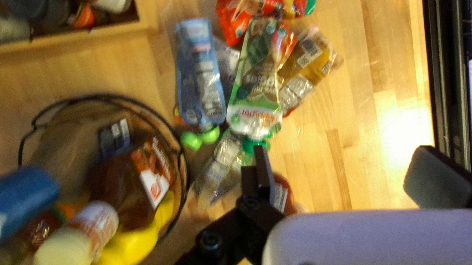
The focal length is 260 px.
Tell me the actual length of the baby food pouches at column 201, row 73. Answer in cm. No need to be exact. Number only. -> 16
Estimate depth: the baby food pouches at column 201, row 73. Answer in cm. No need to be exact. Number only. -> 32
